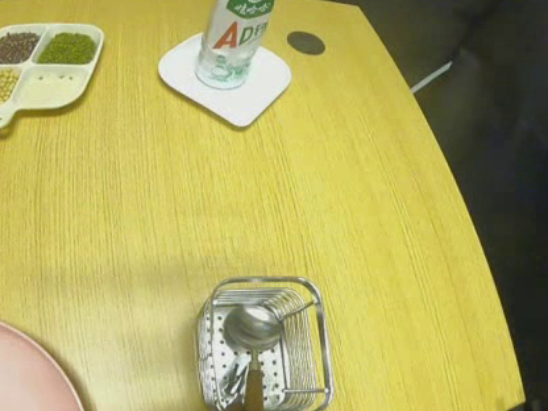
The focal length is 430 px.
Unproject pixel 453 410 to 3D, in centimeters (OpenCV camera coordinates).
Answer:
(18.6, 23.5, 35.7)

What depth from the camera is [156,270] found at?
1.158 feet

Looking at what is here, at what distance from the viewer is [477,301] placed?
44.4 cm

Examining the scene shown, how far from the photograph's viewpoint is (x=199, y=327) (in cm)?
31.1

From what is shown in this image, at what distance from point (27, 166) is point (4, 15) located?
332 millimetres

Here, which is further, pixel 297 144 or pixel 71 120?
pixel 297 144

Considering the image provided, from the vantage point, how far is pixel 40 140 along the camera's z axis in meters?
0.380

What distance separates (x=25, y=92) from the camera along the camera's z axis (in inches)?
15.44

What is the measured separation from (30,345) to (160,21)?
19.56 inches

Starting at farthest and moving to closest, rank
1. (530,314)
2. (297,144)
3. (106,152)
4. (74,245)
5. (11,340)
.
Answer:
(530,314) > (297,144) > (106,152) > (74,245) > (11,340)

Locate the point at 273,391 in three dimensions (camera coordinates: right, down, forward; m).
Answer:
(-0.001, 0.169, 0.307)

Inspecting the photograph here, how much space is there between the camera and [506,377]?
397mm

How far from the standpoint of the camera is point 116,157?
39.9 cm

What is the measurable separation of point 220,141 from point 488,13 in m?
0.609

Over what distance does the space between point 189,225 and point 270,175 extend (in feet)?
0.362

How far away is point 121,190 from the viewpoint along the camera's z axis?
382 mm

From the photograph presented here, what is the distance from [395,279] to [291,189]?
0.154m

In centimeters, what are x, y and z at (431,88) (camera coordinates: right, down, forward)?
(33.0, -29.1, 83.0)

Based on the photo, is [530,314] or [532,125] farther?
[530,314]

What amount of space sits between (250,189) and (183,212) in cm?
7.6

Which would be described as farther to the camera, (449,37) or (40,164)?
(449,37)

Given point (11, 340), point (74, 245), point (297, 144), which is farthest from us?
point (297, 144)

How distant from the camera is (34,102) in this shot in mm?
389
